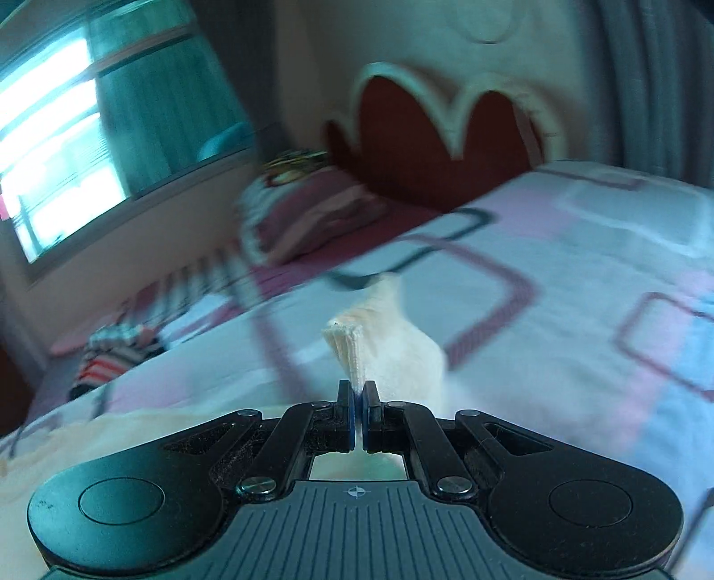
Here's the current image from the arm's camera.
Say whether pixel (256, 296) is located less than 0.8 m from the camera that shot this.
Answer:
nope
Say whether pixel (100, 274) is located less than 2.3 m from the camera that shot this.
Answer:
yep
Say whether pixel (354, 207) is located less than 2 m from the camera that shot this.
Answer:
yep
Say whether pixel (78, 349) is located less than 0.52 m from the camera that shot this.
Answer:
nope
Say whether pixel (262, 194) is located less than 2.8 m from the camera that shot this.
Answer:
yep
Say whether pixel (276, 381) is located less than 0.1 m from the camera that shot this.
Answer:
nope
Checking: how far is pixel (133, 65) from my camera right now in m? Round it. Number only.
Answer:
1.2
